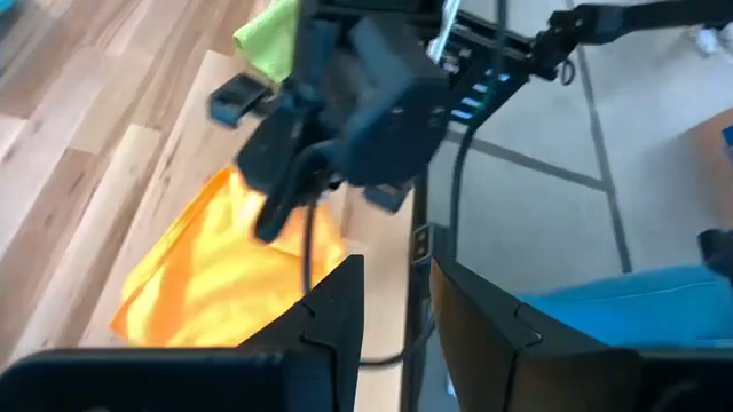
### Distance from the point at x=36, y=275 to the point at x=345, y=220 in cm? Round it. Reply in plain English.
It comes to 31 cm.

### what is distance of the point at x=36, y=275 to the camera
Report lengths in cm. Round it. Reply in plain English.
It's 33 cm away.

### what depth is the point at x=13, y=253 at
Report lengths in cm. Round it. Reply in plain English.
Around 34 cm.

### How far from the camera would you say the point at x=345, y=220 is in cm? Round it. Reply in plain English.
It's 46 cm away.

